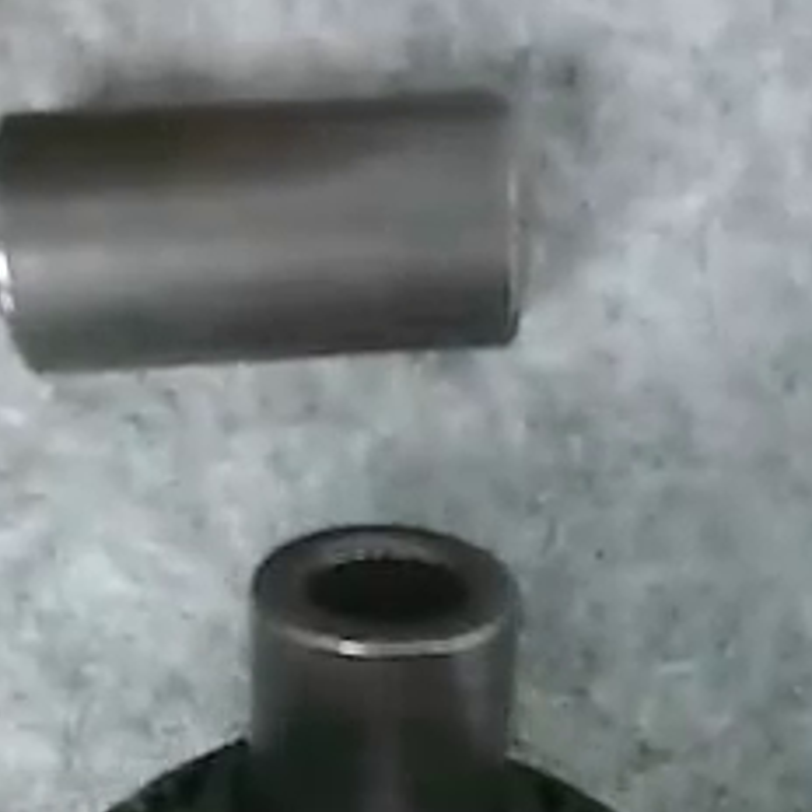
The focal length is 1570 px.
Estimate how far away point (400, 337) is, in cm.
10.8
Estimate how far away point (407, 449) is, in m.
0.123
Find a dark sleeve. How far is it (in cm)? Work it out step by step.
Position in the image: (376, 722)
Endpoints: (253, 786), (509, 791)
Apparent span = sqrt((509 - 253)^2 + (791 - 786)^2) = 256 px
Physical span: about 1.8 cm
Distance = focal length * physical span / apparent span = 1570 * 1.8 / 256 = 11.0 cm
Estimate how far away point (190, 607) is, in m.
0.124
